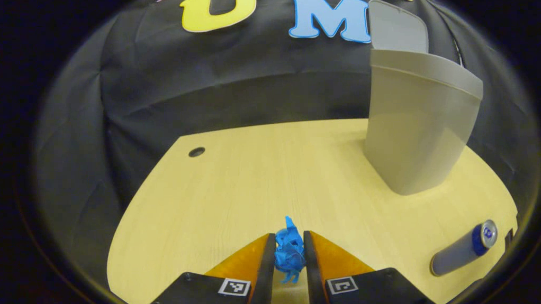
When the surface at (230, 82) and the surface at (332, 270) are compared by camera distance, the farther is the surface at (230, 82).
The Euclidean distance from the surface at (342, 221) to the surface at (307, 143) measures 28.9 centimetres.
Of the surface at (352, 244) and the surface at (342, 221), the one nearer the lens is the surface at (352, 244).
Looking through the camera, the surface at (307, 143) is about 48.9 centimetres away.
